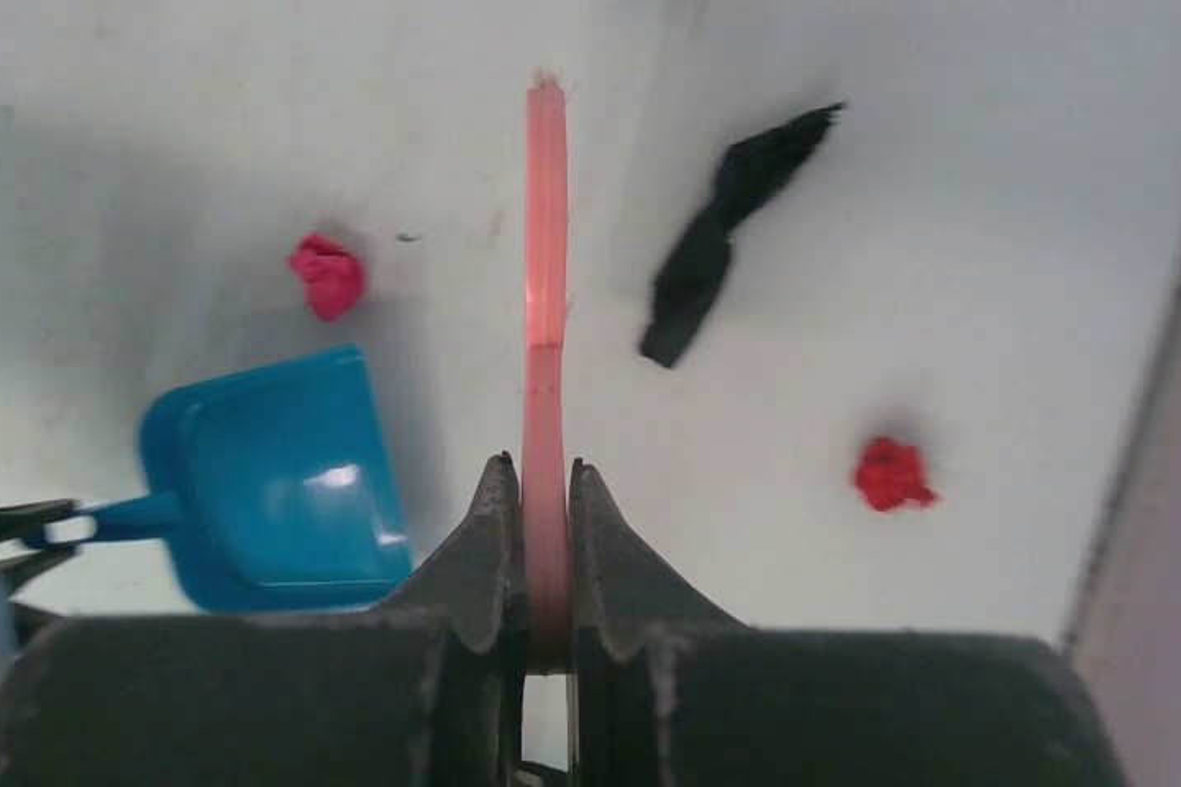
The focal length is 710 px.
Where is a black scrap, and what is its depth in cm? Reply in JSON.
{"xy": [725, 230], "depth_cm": 33.5}
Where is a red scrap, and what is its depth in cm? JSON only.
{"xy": [325, 274], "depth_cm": 34.9}
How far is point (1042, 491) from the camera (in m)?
0.336
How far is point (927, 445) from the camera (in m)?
0.341
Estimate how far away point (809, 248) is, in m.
0.343
